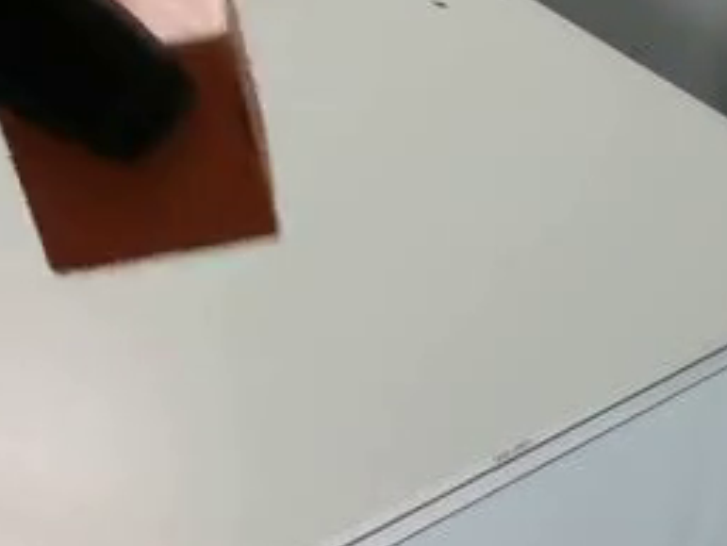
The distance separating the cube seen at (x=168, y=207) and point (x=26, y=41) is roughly 51 mm.
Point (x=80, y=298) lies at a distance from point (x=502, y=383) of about 192 mm.
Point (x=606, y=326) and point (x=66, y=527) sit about 264 mm from each other.
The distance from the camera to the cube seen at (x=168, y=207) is 362 mm.
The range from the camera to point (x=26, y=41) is 324 mm.
